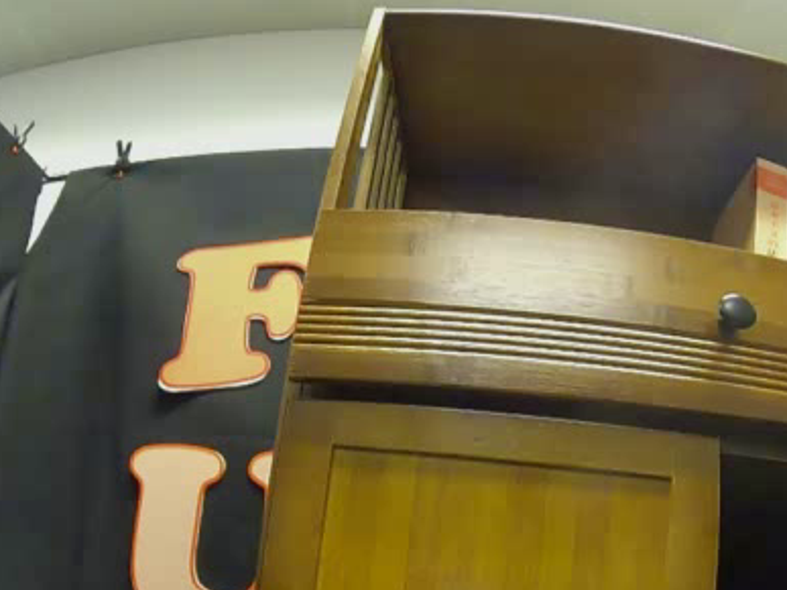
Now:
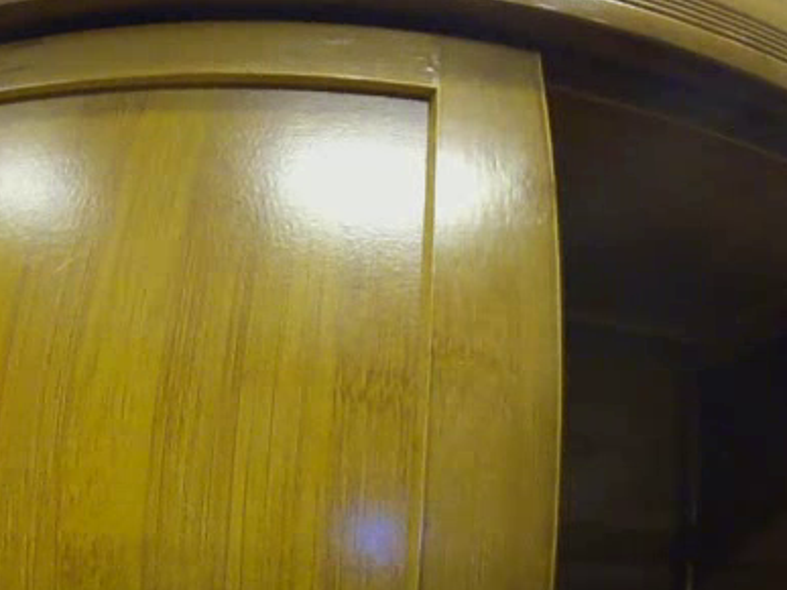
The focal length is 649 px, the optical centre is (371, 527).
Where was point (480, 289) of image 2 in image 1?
[679, 581]
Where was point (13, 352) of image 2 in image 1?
out of view
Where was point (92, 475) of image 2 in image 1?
out of view
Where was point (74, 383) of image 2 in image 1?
out of view
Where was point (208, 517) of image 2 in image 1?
out of view
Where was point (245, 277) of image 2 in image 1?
[592, 577]
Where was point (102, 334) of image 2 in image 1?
out of view
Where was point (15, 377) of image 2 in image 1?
out of view
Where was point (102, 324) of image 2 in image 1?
out of view
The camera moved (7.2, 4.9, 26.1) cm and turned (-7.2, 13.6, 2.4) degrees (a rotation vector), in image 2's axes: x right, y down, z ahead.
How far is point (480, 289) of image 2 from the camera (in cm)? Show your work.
Match in image 1: (679, 581)
Lens distortion: too large to triangulate
Estimated depth ≈ 15.0 cm
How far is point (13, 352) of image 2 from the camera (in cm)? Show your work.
Match in image 1: out of view, so can't triangulate
Estimated depth ≈ 13.5 cm
